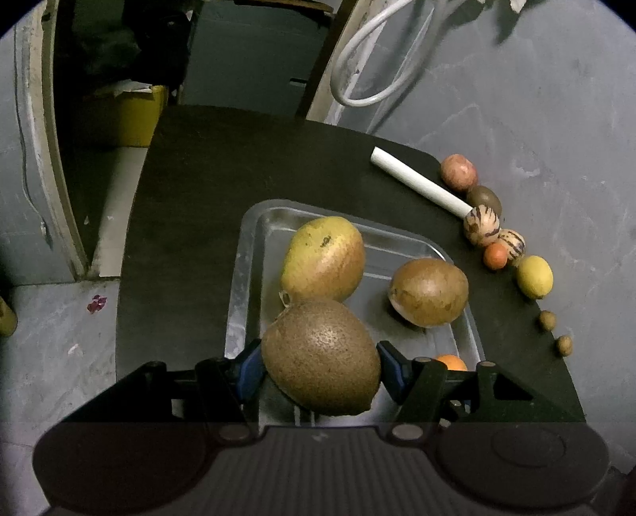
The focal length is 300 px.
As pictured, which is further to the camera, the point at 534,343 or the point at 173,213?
the point at 534,343

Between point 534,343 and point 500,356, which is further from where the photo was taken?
point 534,343

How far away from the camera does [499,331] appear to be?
0.881ft

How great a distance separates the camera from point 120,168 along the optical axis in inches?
43.50

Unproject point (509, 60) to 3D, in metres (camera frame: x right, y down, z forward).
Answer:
(0.311, -0.359, 0.318)

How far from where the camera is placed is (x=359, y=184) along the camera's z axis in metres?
0.32

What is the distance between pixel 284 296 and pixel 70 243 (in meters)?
0.91

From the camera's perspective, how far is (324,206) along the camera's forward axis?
27.8 centimetres

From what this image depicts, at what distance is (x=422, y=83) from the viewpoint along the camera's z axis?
1.674ft

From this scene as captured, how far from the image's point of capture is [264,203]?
0.23 metres

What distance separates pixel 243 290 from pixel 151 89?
1.40 metres

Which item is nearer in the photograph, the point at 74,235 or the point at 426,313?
the point at 426,313

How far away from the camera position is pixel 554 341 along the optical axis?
1.007 feet

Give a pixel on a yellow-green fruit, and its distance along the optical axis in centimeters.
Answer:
(324, 260), 17.0 centimeters

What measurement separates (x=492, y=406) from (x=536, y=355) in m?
0.29

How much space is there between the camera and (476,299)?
0.28 m

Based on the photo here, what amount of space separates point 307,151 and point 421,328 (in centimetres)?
23.7

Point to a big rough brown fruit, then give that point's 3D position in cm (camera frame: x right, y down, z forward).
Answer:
[321, 357], at (-0.1, 3.3, 11.4)

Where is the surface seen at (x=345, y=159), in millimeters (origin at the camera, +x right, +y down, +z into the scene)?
(28, -144, 348)
